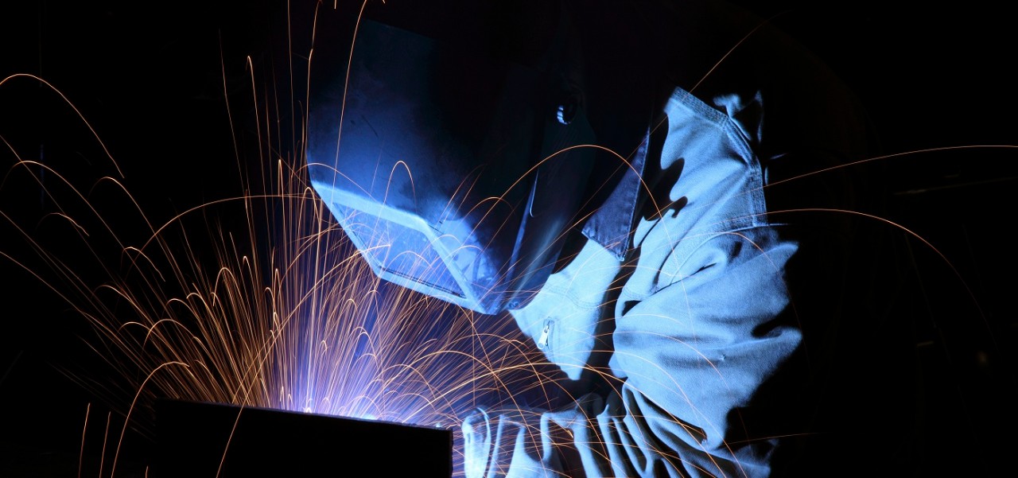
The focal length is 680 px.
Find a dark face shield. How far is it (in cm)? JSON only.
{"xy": [448, 165], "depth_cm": 62.1}
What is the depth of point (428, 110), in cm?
60.5
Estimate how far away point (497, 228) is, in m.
0.660
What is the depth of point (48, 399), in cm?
78.9
